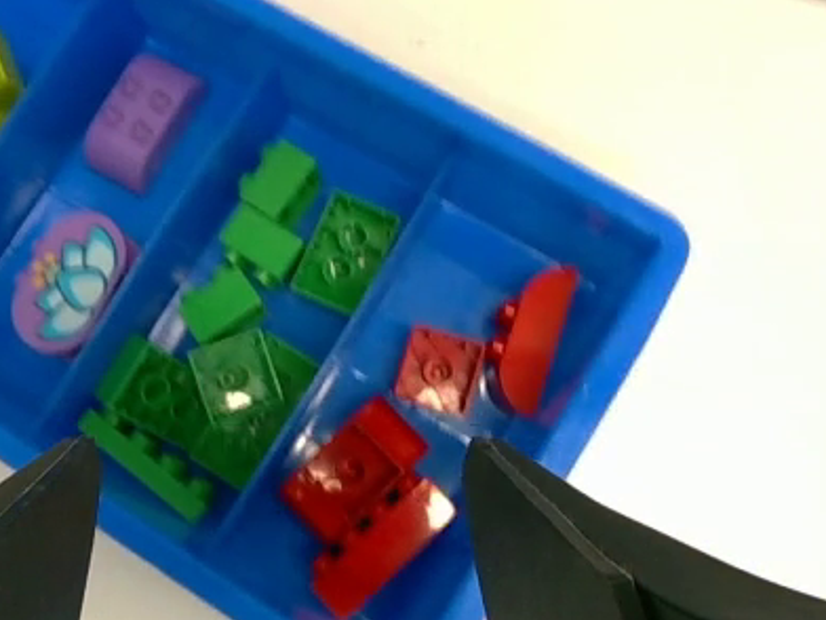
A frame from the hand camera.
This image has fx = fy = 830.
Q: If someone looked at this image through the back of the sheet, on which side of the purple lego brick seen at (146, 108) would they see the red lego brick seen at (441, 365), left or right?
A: Left.
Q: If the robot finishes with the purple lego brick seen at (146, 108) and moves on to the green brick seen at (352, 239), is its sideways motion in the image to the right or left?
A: Right.
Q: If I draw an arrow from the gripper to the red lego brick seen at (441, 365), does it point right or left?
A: Right.
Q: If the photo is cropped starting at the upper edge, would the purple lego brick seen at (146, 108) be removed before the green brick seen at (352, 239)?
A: Yes.
